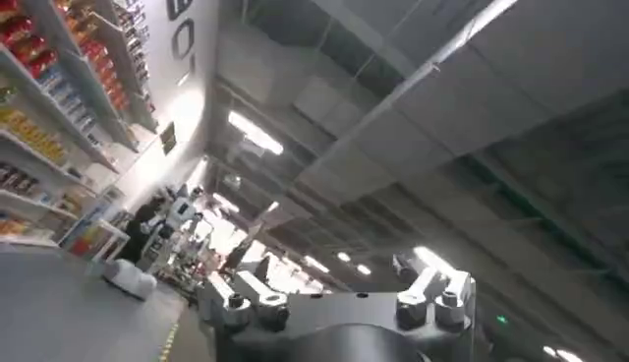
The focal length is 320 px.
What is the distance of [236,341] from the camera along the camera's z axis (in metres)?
0.133

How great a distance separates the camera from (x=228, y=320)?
0.132 meters
